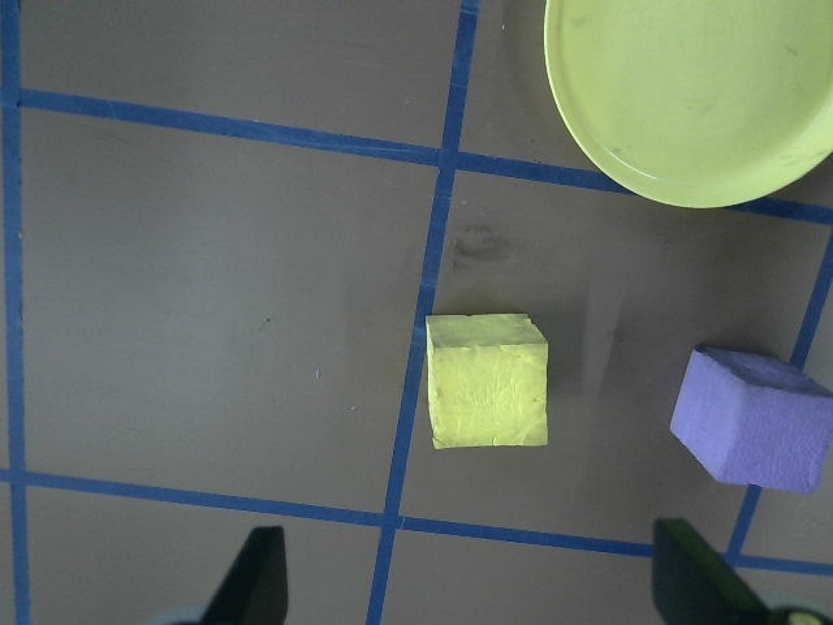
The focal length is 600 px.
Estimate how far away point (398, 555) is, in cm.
41.6
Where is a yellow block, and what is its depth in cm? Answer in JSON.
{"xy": [484, 380], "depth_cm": 31.7}
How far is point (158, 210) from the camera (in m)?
0.35
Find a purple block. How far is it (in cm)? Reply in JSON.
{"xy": [763, 417], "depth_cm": 31.9}
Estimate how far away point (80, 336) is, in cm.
36.9
